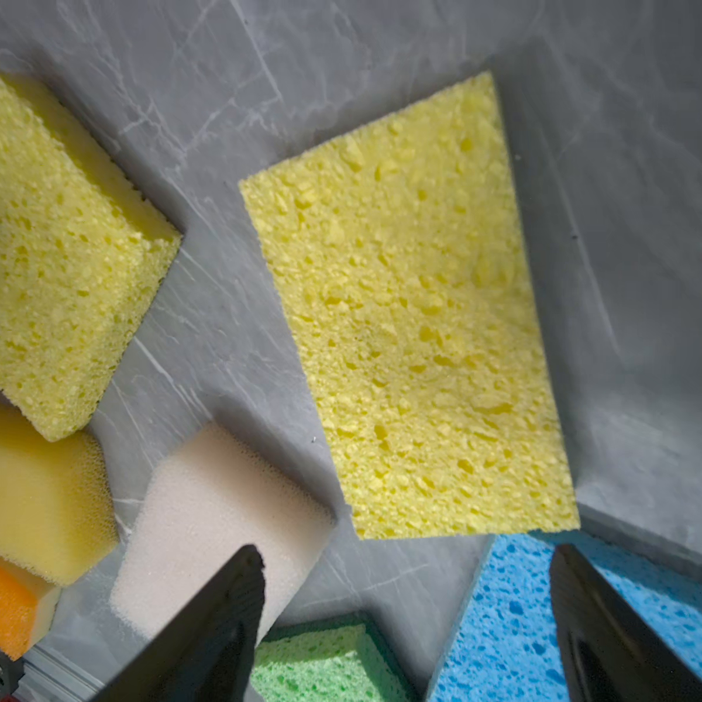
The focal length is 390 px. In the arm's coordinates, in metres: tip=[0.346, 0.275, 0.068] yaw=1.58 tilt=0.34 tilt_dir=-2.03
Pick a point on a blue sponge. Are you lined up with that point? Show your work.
Blue sponge: at (514, 620)
Where the gripper would land: (436, 467)
Error right in the picture ~ 0.029 m
Error up in the picture ~ -0.057 m
Picture right, in the arm's axes = (cos(yaw), sin(yaw)) = (cos(1.58), sin(1.58)) = (-0.009, 1.000)
Picture up, in the arm's axes = (-sin(yaw), cos(yaw)) = (-1.000, -0.009)
Move = error right * picture right + error up * picture up = 0.029 * (-0.009, 1.000) + (-0.057) * (-1.000, -0.009) = (0.057, 0.030) m
New position = tip + move = (0.346, 0.275) + (0.057, 0.030) = (0.403, 0.305) m
Length of the move = sqrt(0.057**2 + 0.030**2) = 0.064 m
Lined up (within 0.02 m)? 0.064 >= 0.02, so no
